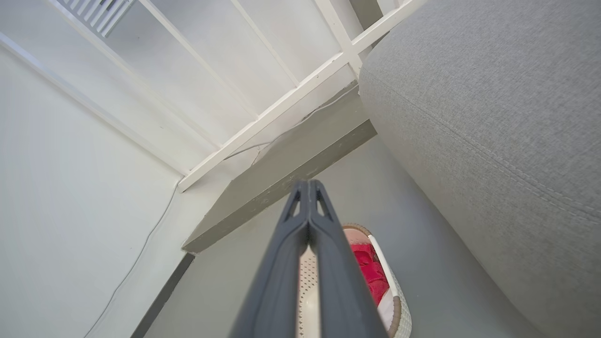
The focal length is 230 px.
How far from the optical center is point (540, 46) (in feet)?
0.64

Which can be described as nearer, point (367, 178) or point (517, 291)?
point (517, 291)

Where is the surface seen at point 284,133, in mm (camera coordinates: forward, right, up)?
(1080, -79, 160)

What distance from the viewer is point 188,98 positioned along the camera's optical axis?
3.215 ft

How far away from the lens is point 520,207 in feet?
0.57

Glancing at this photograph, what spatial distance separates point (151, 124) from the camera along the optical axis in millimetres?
887

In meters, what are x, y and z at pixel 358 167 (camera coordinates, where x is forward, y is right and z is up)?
(0.738, 0.184, -0.001)

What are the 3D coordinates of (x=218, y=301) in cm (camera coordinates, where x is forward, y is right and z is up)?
(75.5, -27.6, -44.6)

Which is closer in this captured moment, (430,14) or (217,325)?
(430,14)

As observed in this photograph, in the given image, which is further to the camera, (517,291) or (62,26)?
(62,26)

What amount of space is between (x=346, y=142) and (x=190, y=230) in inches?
30.30

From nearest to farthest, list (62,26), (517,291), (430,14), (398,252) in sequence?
(517,291) < (430,14) < (398,252) < (62,26)

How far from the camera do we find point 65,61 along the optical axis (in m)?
0.71

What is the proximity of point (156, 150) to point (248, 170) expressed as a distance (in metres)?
0.38

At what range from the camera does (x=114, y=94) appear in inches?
31.56

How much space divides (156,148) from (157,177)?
11.9cm

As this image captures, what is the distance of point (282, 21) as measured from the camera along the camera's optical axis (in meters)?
0.87

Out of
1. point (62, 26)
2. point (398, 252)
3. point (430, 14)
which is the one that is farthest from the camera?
point (62, 26)

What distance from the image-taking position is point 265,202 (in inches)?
35.31

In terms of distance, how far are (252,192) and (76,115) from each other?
0.65m

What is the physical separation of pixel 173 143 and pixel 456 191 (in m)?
0.99

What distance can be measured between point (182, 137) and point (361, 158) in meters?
0.74

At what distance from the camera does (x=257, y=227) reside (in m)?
0.87
